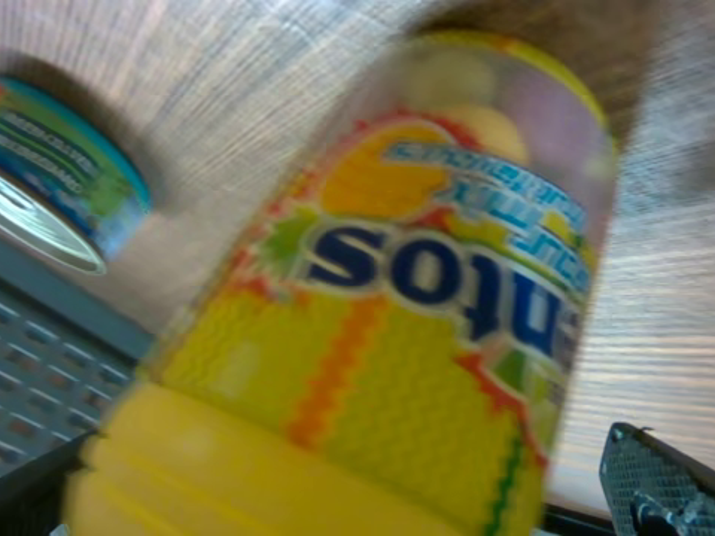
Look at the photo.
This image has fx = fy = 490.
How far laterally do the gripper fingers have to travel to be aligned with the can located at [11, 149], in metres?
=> 0.115 to the left
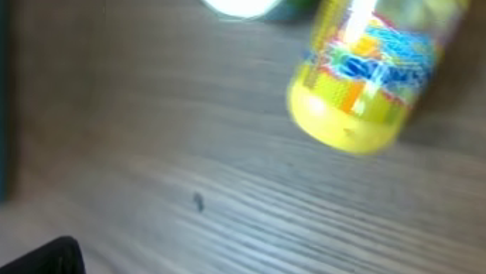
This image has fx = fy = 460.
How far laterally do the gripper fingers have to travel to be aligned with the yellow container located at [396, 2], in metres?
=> 0.037 to the right
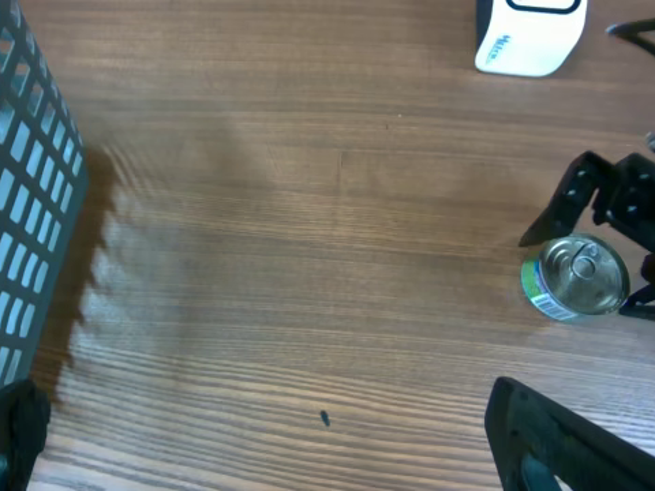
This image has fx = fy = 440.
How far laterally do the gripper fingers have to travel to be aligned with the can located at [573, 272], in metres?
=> 0.260 to the right
